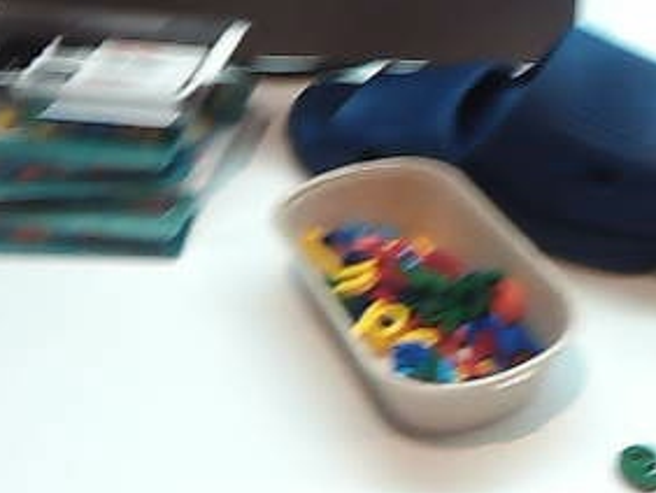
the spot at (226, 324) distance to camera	58.3 cm.
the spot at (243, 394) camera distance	54.0 cm.
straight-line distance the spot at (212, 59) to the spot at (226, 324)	17.2 cm.
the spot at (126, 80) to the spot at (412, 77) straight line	17.9 cm.
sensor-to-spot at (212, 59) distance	65.2 cm.
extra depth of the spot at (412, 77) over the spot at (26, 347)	9.9 cm.
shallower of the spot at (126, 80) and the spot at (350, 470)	The spot at (350, 470).
